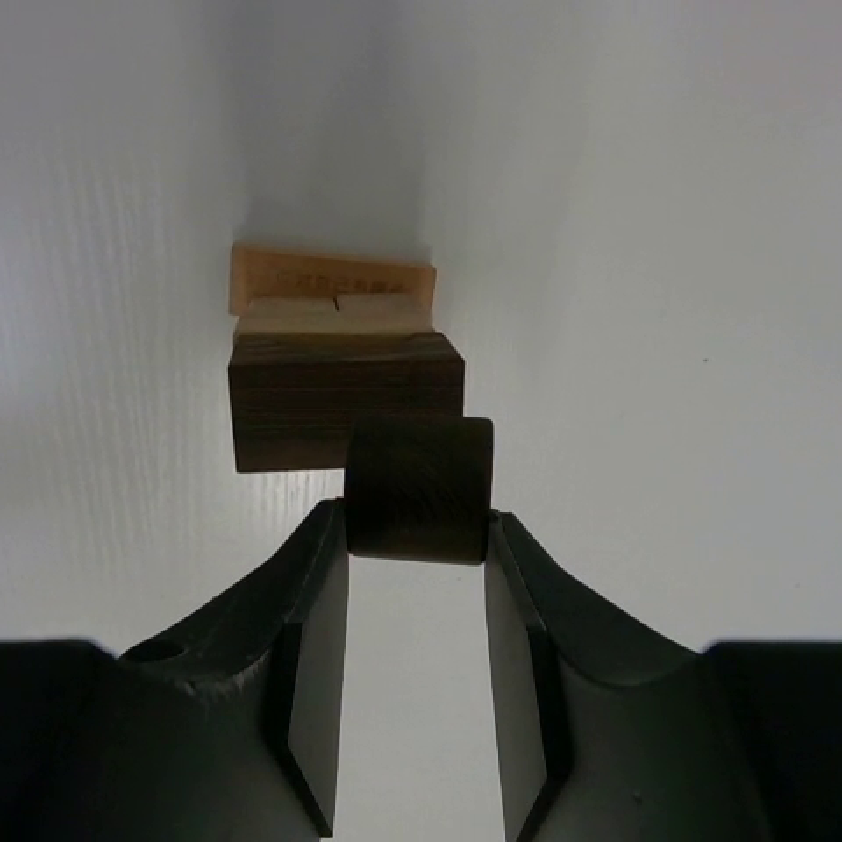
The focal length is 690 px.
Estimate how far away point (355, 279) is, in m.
0.255
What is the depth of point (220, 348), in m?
0.268
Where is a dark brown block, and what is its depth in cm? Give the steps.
Pixel: (302, 390)
Endpoints: (232, 403), (462, 401)
Apparent span = sqrt((462 - 232)^2 + (403 - 401)^2) = 230 px
True span: about 5.9 cm
Distance from the camera = focal length * true span / apparent span = 690 * 5.9 / 230 = 17.7 cm
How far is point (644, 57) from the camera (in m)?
0.255
